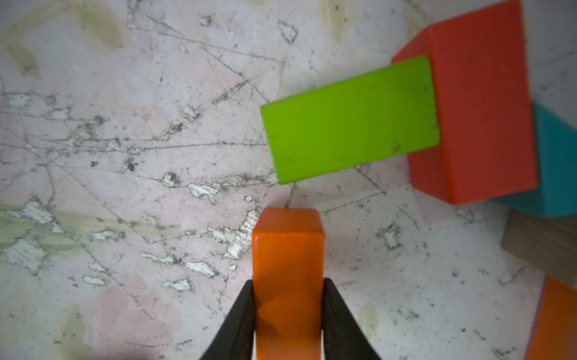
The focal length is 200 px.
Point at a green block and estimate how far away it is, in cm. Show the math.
Pixel: (349, 122)
Endpoints: (268, 141), (435, 99)
Size in the image = √((435 - 268)² + (141 - 99)²) = 172 px
True size ≈ 6.0 cm
Depth = focal length × true size / size in the image = 200 × 6.0 / 172 = 7.0 cm
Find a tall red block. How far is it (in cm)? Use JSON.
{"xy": [474, 102], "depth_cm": 6.8}
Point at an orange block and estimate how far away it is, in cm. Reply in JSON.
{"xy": [287, 246], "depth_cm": 8.1}
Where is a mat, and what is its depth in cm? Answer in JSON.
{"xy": [125, 156], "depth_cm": 11.4}
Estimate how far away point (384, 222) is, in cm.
10.7
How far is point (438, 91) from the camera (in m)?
0.069
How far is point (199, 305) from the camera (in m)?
0.125
